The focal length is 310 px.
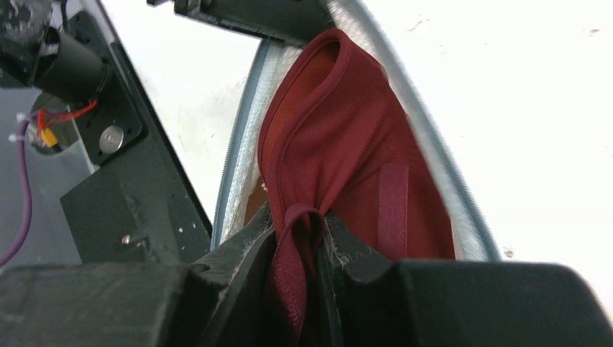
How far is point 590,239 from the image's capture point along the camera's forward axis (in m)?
0.219

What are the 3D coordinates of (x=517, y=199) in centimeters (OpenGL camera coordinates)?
(16.2, -2.0, -23.5)

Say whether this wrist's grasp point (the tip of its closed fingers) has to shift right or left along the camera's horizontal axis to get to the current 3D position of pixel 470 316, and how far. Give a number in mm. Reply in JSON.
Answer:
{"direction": "right", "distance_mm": 19}

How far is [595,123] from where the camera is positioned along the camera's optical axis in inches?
9.19

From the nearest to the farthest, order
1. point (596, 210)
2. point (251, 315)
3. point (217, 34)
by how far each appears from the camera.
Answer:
point (251, 315), point (596, 210), point (217, 34)

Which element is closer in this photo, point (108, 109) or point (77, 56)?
point (77, 56)

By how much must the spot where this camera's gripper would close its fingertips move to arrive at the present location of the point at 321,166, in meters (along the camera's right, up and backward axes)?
(0.010, 0.021, 0.016)

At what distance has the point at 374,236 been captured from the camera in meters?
0.146

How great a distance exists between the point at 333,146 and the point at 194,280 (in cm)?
10.5

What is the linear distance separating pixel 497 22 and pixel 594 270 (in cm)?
20.7

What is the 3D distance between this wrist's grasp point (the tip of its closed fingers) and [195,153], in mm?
196

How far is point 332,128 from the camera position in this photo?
0.136 metres

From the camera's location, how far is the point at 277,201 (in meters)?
0.108

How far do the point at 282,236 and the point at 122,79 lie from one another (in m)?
0.338

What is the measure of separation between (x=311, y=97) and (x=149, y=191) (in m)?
0.247

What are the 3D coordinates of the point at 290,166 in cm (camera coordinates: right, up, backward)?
(-0.5, 0.3, -12.3)

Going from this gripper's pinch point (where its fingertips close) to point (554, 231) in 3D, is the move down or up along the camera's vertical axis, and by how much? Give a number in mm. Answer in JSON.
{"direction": "down", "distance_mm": 24}

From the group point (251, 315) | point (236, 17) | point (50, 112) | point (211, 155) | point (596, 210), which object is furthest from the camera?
point (50, 112)

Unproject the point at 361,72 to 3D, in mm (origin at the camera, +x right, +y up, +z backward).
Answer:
(26, 46, -143)

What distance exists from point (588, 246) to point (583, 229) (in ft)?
0.040

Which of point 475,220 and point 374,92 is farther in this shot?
point 475,220

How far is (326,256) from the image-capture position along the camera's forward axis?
0.094 m

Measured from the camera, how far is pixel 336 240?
0.319ft

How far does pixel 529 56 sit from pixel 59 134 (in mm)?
480

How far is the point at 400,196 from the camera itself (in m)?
0.150

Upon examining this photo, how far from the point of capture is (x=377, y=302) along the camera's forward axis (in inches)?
1.73
